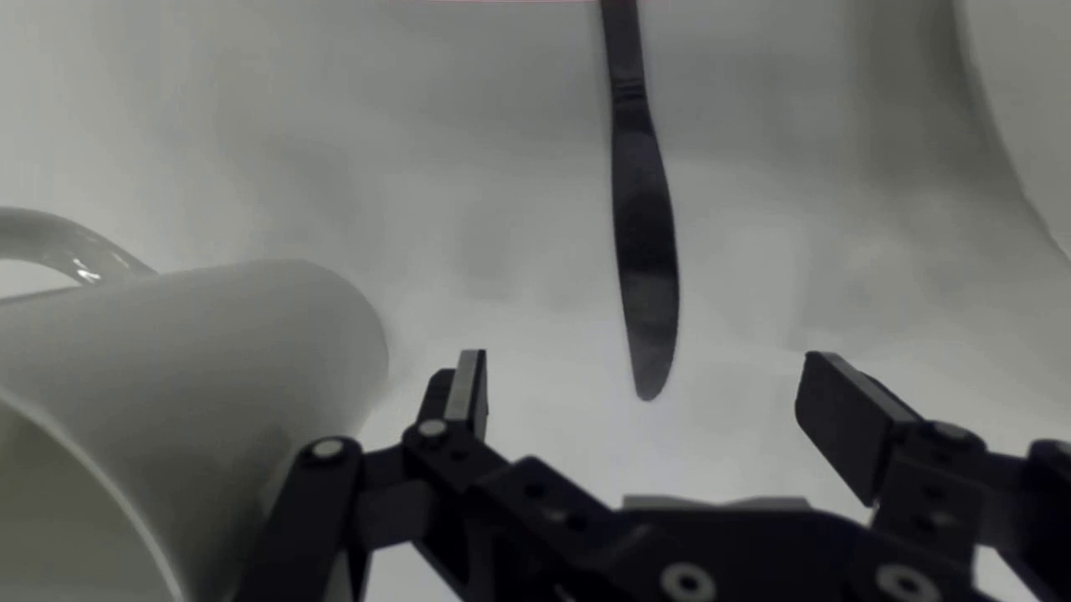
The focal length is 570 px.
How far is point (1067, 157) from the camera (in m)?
0.12
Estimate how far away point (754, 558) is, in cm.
7.8
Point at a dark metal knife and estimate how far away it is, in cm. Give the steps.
Pixel: (645, 239)
Edge pixels: (613, 201), (669, 196)
Size in the image = √((669 - 613)² + (201 - 196)²) = 56 px
True size ≈ 1.6 cm
Depth = focal length · true size / size in the image = 570 · 1.6 / 56 = 16.3 cm
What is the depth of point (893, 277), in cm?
15.9
